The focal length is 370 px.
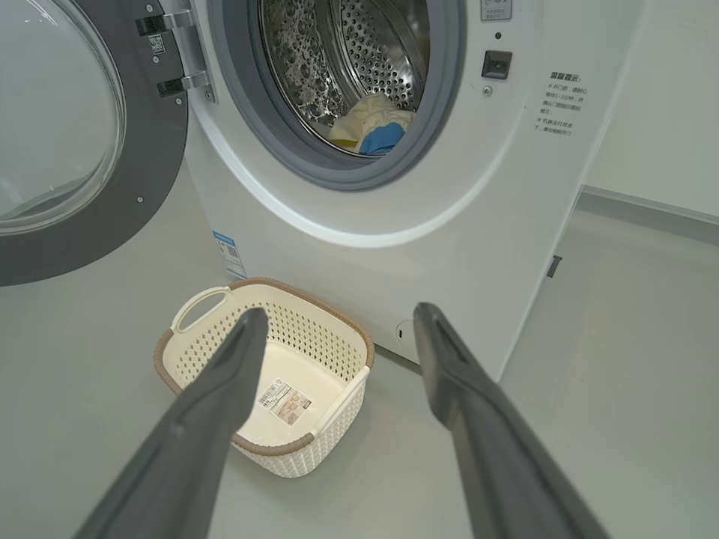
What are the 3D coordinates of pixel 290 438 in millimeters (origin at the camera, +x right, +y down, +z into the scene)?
(-99, 244, 533)

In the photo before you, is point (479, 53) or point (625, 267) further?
point (625, 267)

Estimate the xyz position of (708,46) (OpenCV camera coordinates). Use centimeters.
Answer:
(62.9, -40.3, 66.1)

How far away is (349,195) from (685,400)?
605 mm

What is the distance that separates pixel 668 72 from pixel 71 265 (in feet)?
3.527

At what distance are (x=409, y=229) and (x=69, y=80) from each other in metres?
0.420

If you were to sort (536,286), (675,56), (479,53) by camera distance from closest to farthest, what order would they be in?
(479,53) < (536,286) < (675,56)

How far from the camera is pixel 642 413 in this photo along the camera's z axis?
1.856ft

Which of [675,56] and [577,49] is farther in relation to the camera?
[675,56]

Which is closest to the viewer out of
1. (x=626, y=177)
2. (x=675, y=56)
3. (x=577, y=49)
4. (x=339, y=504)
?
(x=577, y=49)

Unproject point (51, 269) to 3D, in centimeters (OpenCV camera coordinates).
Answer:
(-40.9, 0.1, 46.6)

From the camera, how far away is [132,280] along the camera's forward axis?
0.834 m

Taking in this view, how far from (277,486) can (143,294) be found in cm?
53.0

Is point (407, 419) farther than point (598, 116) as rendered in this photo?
Yes

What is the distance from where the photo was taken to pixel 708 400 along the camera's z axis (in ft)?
1.898

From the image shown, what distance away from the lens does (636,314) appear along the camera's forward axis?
713mm

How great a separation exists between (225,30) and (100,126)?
190 millimetres

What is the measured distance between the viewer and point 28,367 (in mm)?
657

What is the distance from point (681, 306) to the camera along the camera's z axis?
726 mm

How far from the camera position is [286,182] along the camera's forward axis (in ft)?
1.788

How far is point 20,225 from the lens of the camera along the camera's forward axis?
0.379m

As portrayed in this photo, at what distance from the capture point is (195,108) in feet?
1.719

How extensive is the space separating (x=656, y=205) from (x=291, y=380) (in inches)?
34.96
